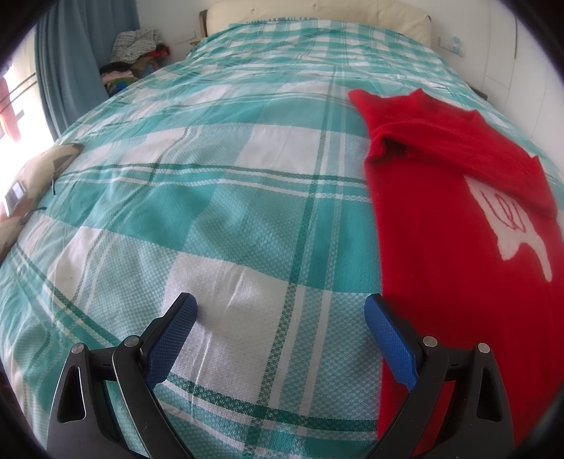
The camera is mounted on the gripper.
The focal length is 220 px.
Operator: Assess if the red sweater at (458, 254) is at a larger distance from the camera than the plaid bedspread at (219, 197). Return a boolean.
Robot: false
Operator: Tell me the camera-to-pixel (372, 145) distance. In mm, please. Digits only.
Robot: 180
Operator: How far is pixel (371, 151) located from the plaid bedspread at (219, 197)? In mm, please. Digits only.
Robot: 143
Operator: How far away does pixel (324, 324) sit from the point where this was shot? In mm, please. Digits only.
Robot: 106
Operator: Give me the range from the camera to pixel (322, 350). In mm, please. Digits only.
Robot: 98
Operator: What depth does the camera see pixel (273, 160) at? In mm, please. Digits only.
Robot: 194
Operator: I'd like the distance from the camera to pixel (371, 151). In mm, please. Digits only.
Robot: 180
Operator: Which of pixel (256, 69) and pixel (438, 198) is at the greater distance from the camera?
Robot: pixel (256, 69)
